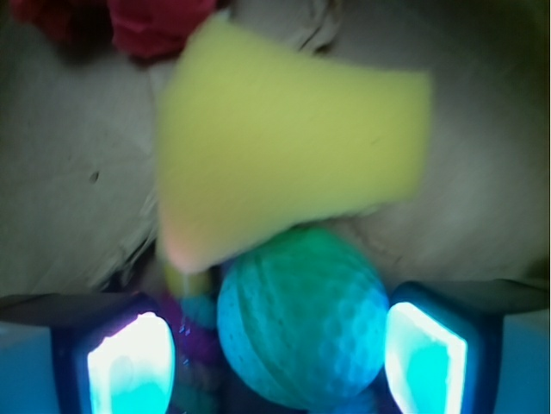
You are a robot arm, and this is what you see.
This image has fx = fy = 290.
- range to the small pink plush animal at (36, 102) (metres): not in the image
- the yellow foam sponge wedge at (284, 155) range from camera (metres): 0.051
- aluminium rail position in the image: no aluminium rail in view
